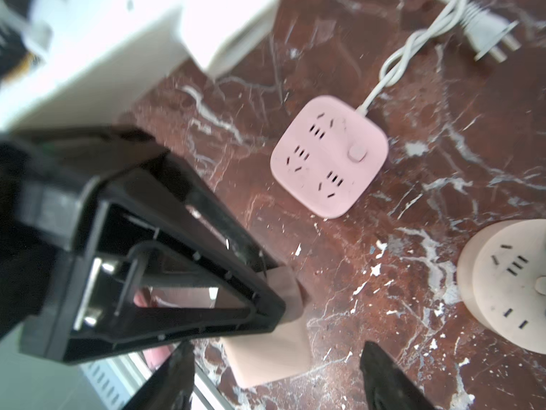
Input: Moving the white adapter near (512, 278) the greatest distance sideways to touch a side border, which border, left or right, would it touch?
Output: left
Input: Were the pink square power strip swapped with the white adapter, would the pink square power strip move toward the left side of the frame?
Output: no
